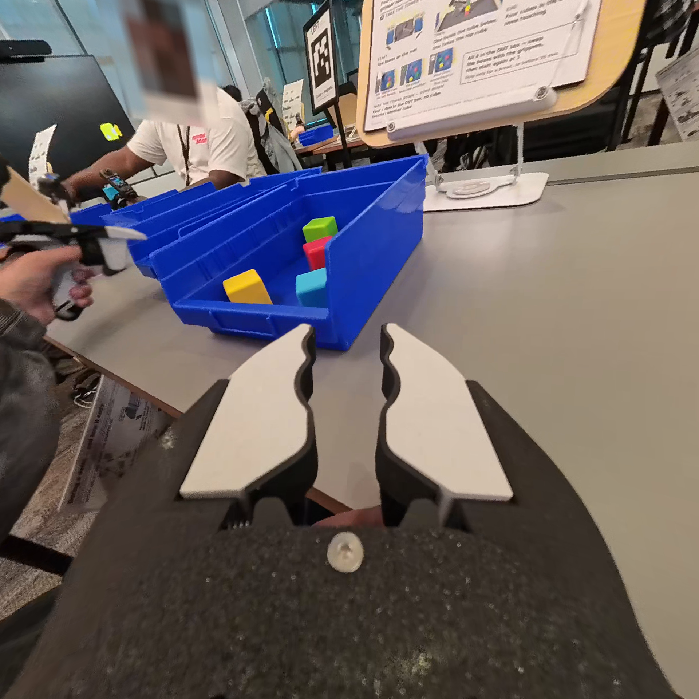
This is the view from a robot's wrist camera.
[INFO] the spot at (254, 450) camera range: 7.1 cm
[INFO] the spot at (450, 483) depth (from camera): 6.4 cm
[INFO] the spot at (280, 203) z-depth: 44.2 cm
[INFO] closest between the spot at (472, 299) and the spot at (625, 338): the spot at (625, 338)
[INFO] straight-line distance the spot at (280, 203) to the spot at (689, 145): 66.2 cm
[INFO] larger camera distance the spot at (465, 97) or the spot at (689, 145): the spot at (689, 145)
